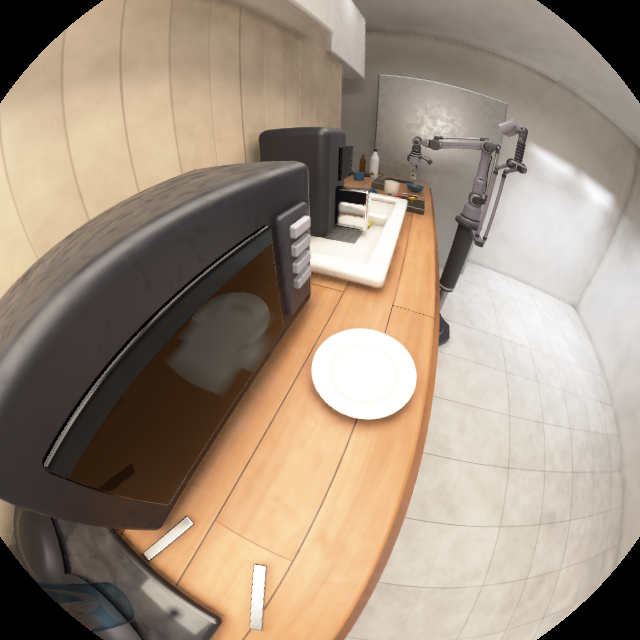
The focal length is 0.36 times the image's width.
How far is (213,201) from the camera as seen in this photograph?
0.183 metres

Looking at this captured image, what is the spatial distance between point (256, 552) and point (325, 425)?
0.220m

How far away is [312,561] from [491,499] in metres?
1.340

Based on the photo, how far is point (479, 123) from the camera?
3.818 feet

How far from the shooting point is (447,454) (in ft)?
3.348

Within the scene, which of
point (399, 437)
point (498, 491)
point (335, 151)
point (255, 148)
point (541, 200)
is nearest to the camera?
point (399, 437)

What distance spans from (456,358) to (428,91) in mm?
2293

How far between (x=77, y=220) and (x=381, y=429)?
2.141 feet

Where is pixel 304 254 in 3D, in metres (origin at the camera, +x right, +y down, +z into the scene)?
(-0.025, -0.104, 0.360)

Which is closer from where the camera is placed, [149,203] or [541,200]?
[149,203]

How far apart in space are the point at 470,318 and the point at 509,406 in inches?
34.15

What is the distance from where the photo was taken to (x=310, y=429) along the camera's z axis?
0.322 m

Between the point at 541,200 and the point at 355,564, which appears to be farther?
the point at 541,200

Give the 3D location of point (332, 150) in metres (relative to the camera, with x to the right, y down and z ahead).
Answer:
(0.036, -0.485, 0.544)

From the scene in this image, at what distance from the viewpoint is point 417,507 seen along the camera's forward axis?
0.833m

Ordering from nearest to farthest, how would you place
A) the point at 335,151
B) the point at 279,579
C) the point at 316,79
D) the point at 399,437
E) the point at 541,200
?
the point at 279,579 → the point at 399,437 → the point at 335,151 → the point at 316,79 → the point at 541,200

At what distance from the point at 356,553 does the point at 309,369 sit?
306mm

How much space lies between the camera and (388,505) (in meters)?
0.236

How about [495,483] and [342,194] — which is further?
[495,483]

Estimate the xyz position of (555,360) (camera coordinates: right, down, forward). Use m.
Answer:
(2.261, 0.389, 1.391)

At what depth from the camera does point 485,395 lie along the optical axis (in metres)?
1.258

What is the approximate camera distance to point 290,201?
0.304 meters

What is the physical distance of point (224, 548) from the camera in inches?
7.21
